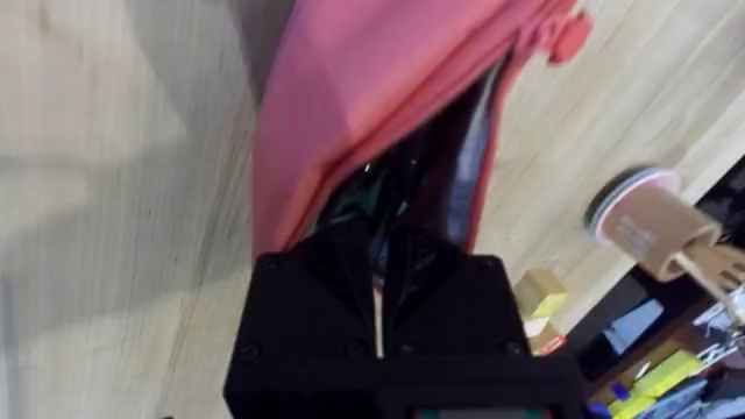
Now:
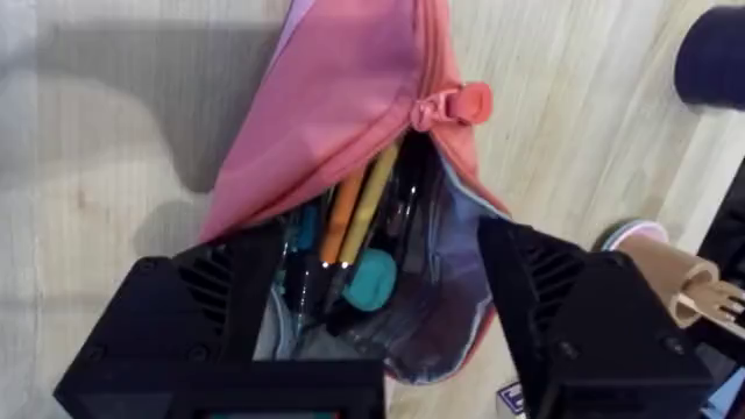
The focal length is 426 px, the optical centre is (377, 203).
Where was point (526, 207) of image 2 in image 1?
[558, 136]
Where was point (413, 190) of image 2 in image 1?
moved
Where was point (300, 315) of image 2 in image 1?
moved
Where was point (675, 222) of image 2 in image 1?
[687, 175]
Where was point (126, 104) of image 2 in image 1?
out of view
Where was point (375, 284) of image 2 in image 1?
hidden
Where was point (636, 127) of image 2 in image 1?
[699, 66]
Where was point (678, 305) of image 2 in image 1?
[671, 262]
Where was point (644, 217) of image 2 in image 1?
[663, 164]
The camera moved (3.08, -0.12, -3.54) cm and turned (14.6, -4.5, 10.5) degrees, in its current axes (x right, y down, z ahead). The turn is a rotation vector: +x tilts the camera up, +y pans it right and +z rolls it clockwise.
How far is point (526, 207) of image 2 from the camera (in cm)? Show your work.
Match in image 1: (558, 136)
Lens distortion: small
Without the rotation = (558, 136) rotated by (-14.6, 4.5, -10.5) degrees = (590, 209)
Parallax in x = 590 - 526 = 64 px
Pixels from centre = 590 - 377 = 213 px
Depth = (focal length * move right - pixels from centre * move ahead) / parallax = (426 * 3.08 - 213 * (-3.54)) / 64 = (1312.08 - (-754.02)) / 64 = 2066.1 / 64 = 32.3 cm
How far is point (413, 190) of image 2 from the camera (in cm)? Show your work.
Match in image 1: it moved, so can't triangulate
Depth: about 23.0 cm
